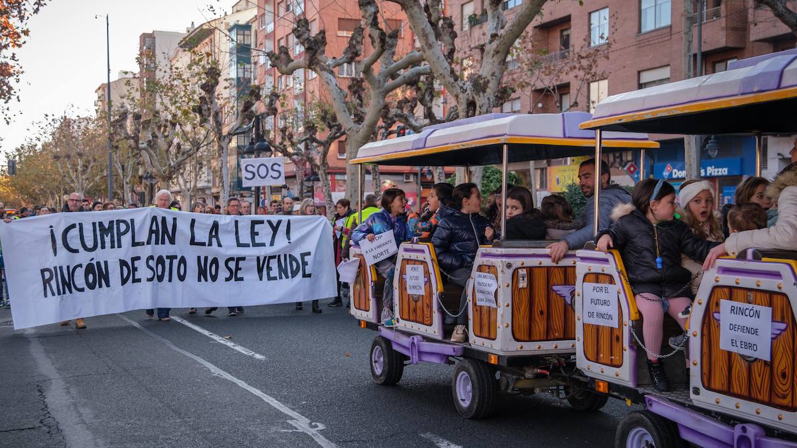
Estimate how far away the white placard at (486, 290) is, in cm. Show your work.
Edge pixels: (484, 272), (484, 306)
True size ≈ 26.8 cm
Size in pixels = 306 - 272 = 34 px
Focal length ≈ 920 px
Distance = focal length × true size / size in pixels = 920 × 26.8 / 34 = 725.2 cm
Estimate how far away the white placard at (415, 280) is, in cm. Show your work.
Edge pixels: (414, 263), (414, 295)
True size ≈ 29.4 cm
Size in pixels = 295 - 263 = 32 px
Distance = focal length × true size / size in pixels = 920 × 29.4 / 32 = 845.2 cm
